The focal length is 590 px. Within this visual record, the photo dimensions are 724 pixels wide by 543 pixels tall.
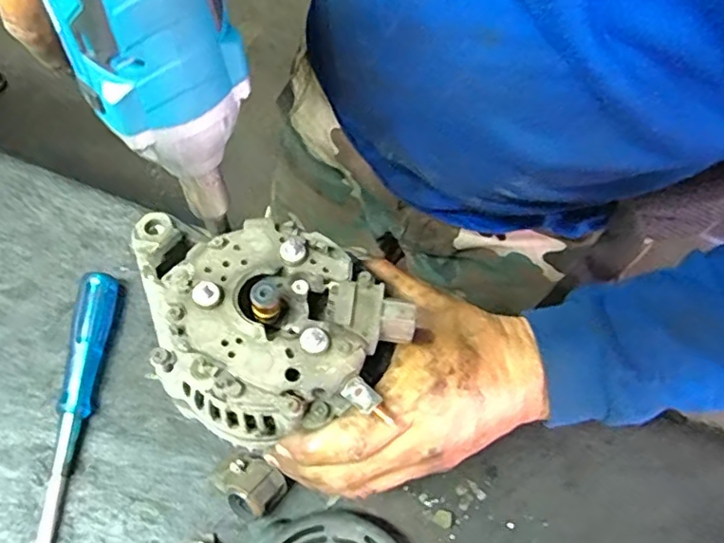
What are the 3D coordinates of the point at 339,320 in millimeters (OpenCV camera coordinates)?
(-12, 24, 291)

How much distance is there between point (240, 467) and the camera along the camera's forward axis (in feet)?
1.212

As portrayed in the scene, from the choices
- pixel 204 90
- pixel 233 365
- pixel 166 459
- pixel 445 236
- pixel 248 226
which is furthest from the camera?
pixel 445 236

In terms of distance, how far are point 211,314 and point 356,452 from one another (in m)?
0.098

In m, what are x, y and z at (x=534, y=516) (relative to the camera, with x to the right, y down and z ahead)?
(0.113, 0.163, 0.398)

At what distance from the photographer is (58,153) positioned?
149.6 centimetres

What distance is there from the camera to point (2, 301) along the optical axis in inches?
16.91

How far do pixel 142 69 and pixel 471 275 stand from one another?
16.65 inches

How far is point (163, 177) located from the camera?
4.712 feet

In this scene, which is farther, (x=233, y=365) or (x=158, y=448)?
(x=158, y=448)

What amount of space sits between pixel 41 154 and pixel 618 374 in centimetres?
156.0

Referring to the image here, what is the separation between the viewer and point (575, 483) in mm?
410

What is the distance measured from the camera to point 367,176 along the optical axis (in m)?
0.536

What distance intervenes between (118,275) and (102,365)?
0.074m

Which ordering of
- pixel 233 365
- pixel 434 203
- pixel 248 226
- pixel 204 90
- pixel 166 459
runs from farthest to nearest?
pixel 434 203 > pixel 166 459 > pixel 248 226 > pixel 233 365 > pixel 204 90

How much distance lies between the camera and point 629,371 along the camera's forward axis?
0.325 m

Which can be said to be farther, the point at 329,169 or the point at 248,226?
the point at 329,169

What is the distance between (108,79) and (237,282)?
0.121 m

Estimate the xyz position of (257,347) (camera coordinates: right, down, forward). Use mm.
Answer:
(-51, 37, 285)

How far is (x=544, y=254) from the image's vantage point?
0.505 metres

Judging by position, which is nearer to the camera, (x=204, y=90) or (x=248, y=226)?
(x=204, y=90)

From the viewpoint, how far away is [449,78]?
29.6 centimetres
